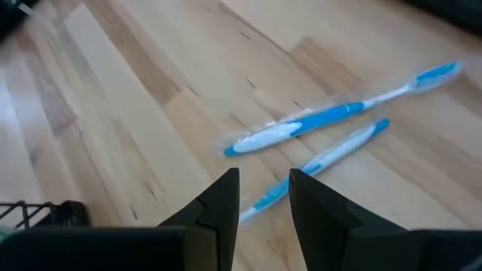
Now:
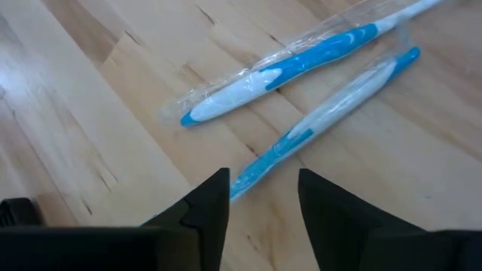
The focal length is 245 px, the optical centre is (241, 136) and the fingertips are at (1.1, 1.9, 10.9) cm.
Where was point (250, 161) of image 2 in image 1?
[273, 184]
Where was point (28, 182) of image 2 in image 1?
[83, 189]
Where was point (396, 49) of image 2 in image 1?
[375, 118]
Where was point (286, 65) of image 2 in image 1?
[305, 121]
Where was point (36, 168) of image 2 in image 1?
[93, 179]
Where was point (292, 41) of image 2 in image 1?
[308, 107]
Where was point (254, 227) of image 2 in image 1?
[273, 235]
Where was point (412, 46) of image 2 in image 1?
[384, 118]
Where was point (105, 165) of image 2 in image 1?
[155, 180]
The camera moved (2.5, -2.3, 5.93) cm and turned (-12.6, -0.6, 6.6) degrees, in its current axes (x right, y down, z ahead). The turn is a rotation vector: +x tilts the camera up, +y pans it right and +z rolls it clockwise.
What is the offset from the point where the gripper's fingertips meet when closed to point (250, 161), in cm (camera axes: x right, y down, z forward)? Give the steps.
Match in image 1: (273, 184)
Lens distortion: small
Corrected for the turn = (273, 184) rotated by (12.6, 0.6, -6.6) degrees = (277, 126)
Disparity in y = 126 - 161 = -35 px
Pixels from centre = 126 - 136 = -10 px
Depth = (focal length * move down - pixels from centre * move ahead) / disparity = (245 * (-2.3) - (-10) * 5.93) / (-35) = (-563.5 - (-59.3)) / (-35) = -504.2 / (-35) = 14.4 cm
Right of the camera = (x - centre x) * depth / focal length = (250 - 241) * 14.4 / 245 = 0.5 cm
Down from the camera = (y - centre y) * depth / focal length = (161 - 136) * 14.4 / 245 = 1.5 cm
Offset = (right, down, depth) - fingertips = (0.5, 1.5, 14.4) - (1.1, 1.9, 10.9) = (-0.6, -0.4, 3.5) cm
Between the fingers? no
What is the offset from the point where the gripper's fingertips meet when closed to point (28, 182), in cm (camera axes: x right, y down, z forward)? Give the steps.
Match in image 1: (83, 189)
Lens distortion: small
Corrected for the turn = (83, 189) rotated by (12.6, 0.6, -6.6) degrees = (95, 151)
Disparity in x = 95 - 28 = 67 px
Pixels from centre = 95 - 241 = -146 px
Depth = (focal length * move right - pixels from centre * move ahead) / disparity = (245 * 2.5 - (-146) * 5.93) / 67 = (612.5 - (-865.78)) / 67 = 1478.28 / 67 = 22.1 cm
Right of the camera ~ -19.4 cm
Down from the camera ~ 4.2 cm
Offset = (right, down, depth) - fingertips = (-19.4, 4.2, 22.1) - (1.1, 1.9, 10.9) = (-20.5, 2.3, 11.2) cm
Between the fingers? no
